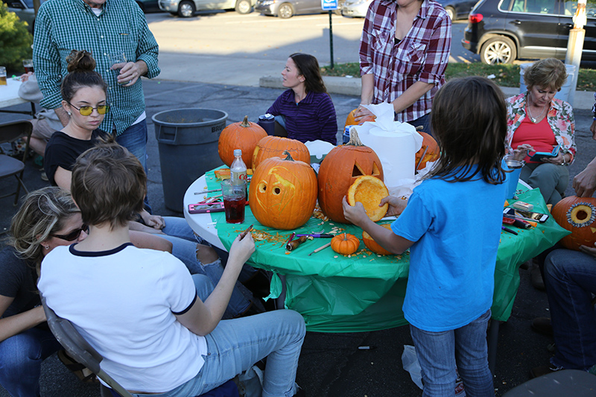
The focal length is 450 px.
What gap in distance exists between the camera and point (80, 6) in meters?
3.40

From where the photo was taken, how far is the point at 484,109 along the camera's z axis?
1.68 metres

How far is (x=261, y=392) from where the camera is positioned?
236 cm

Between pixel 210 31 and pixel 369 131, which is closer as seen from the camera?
pixel 369 131

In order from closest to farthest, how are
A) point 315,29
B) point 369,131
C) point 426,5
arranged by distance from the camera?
1. point 369,131
2. point 426,5
3. point 315,29

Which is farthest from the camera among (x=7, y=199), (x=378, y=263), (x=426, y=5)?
(x=7, y=199)

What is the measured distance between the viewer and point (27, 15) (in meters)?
13.2

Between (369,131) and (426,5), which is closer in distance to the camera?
(369,131)

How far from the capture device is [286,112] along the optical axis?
412 cm

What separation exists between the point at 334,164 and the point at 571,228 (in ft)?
4.86

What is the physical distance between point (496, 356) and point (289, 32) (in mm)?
15569

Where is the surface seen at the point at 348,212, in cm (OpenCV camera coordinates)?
(23, 6, 205)

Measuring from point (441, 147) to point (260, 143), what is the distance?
4.25ft

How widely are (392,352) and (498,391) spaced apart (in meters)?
0.64

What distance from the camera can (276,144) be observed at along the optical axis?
2.70m

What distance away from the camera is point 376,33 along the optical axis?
3.65 m

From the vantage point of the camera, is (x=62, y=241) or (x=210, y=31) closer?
(x=62, y=241)

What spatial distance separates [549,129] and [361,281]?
2.54 meters

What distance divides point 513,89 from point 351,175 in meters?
7.45

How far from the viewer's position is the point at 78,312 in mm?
1605

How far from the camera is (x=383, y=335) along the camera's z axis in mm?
3072

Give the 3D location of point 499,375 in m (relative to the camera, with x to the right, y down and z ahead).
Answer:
(1.18, 1.04, 2.66)

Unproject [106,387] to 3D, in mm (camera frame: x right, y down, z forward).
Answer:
(-813, 805, 1927)
